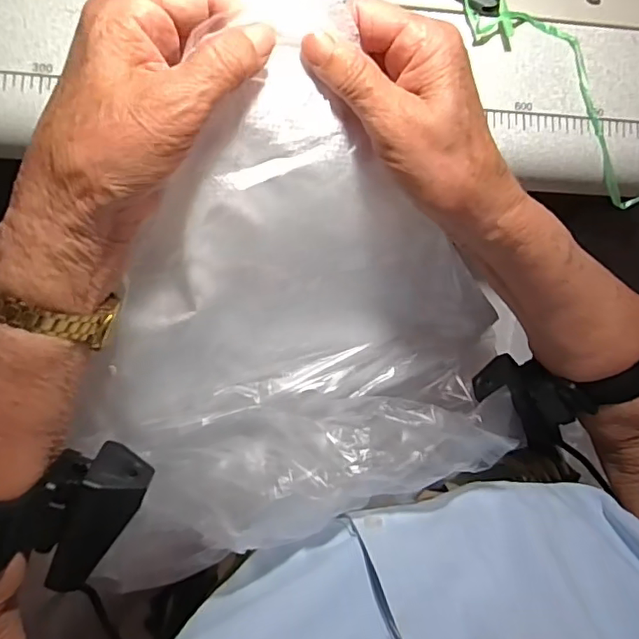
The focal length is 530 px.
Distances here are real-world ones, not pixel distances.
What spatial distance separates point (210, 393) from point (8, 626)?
5.35 inches

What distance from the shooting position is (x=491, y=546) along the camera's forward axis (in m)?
0.27

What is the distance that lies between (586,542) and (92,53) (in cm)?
30.6

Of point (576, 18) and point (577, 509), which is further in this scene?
point (576, 18)

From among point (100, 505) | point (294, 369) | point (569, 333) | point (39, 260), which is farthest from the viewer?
point (294, 369)

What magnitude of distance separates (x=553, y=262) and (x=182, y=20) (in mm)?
202

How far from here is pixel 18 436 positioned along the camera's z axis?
230 millimetres

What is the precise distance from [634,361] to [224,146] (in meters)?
0.24

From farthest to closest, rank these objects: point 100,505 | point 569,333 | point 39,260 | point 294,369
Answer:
point 294,369, point 569,333, point 100,505, point 39,260

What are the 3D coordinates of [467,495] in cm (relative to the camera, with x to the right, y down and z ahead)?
(8.6, 10.0, 31.0)

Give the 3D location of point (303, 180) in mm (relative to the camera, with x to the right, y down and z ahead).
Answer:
(-8, -69, 258)

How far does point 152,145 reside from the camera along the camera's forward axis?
7.71 inches

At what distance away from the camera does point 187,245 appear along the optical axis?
25.3 cm

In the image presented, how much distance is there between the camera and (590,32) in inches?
13.29

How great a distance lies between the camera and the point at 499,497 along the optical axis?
0.30m

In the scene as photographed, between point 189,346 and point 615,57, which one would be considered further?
point 615,57

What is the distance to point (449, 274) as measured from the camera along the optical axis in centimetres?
32.7

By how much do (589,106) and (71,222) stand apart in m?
0.32

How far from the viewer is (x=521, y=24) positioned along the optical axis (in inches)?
13.20

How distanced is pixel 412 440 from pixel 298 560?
8.7cm

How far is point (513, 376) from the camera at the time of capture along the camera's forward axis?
33.5 centimetres

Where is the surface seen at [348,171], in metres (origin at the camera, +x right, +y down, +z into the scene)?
(0.015, -0.074, 0.261)

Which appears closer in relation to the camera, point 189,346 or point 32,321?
point 32,321
